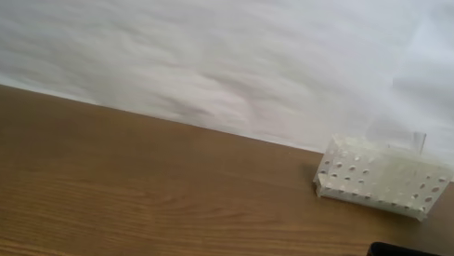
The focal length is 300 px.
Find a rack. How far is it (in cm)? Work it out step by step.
Pixel: (381, 176)
Opposite edges: (320, 161), (443, 191)
Apparent size = √((443 - 320)² + (191 - 161)²) = 127 px
Physical size ≈ 18.8 cm
Depth = focal length · physical size / apparent size = 300 · 18.8 / 127 = 44.4 cm
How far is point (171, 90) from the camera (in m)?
0.609
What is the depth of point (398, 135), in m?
0.612
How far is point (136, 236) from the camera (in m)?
0.341
